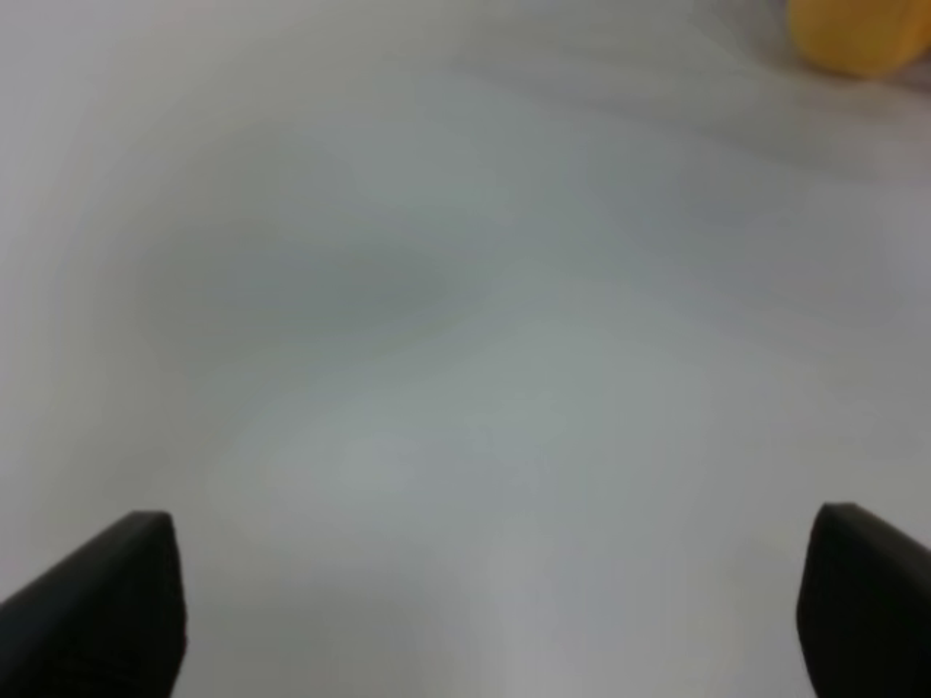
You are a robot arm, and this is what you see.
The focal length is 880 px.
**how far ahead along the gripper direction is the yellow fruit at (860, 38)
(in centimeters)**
37.1 cm

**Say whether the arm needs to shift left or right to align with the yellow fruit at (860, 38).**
right

